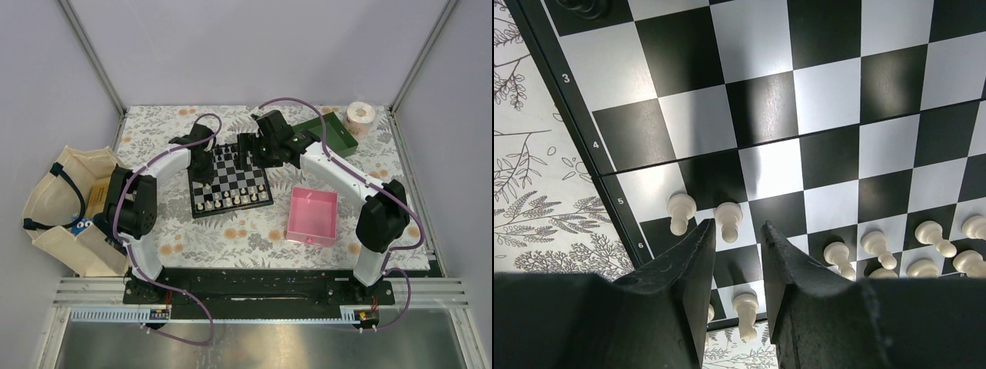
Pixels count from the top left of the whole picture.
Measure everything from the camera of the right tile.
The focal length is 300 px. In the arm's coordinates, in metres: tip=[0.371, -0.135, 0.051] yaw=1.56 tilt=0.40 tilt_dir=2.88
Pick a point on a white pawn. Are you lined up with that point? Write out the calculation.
White pawn: pixel (728, 221)
Going straight down, the gripper lands at: (734, 211)
Offset right in the image ≈ -0.003 m
Offset up in the image ≈ -0.005 m
Image right, in the arm's axes = (cos(yaw), sin(yaw)) = (cos(1.56), sin(1.56)) = (0.011, 1.000)
Image up, in the arm's axes = (-sin(yaw), cos(yaw)) = (-1.000, 0.011)
Move = offset right × image right + offset up × image up = -0.003 × (0.011, 1.000) + (-0.005) × (-1.000, 0.011) = (0.005, -0.003) m
Goal = tip + move = (0.371, -0.135) + (0.005, -0.003) = (0.376, -0.138) m
Distance to move = √(0.005² + (-0.003)²) = 0.006 m
Lined up (within 0.02 m)? 0.006 < 0.02, so yes
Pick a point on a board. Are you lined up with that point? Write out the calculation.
Board: pixel (763, 115)
Going straight down, the gripper lands at: (734, 211)
Offset right in the image ≈ 0.014 m
Offset up in the image ≈ 0.050 m
Image right, in the arm's axes = (cos(yaw), sin(yaw)) = (cos(1.56), sin(1.56)) = (0.011, 1.000)
Image up, in the arm's axes = (-sin(yaw), cos(yaw)) = (-1.000, 0.011)
Move = offset right × image right + offset up × image up = 0.014 × (0.011, 1.000) + 0.050 × (-1.000, 0.011) = (-0.050, 0.015) m
Goal = tip + move = (0.371, -0.135) + (-0.050, 0.015) = (0.321, -0.120) m
Distance to move = √((-0.050)² + 0.015²) = 0.052 m
Lined up (within 0.02 m)? 0.052 ≥ 0.02, so no
